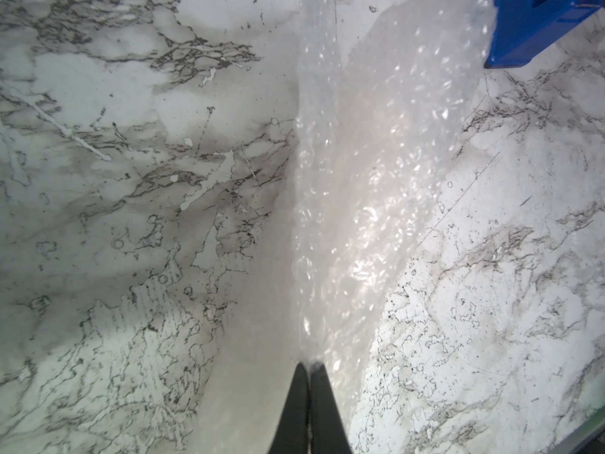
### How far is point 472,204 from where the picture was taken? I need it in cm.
Around 23.3 centimeters.

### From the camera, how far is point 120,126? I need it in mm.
Its depth is about 147 millimeters.

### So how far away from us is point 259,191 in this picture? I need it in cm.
Roughly 17.1 centimeters from the viewpoint.

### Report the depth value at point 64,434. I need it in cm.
13.2 centimeters.

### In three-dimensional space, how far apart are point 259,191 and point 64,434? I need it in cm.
Around 16.2 centimeters, point to point.

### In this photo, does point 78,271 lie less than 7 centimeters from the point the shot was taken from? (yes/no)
No

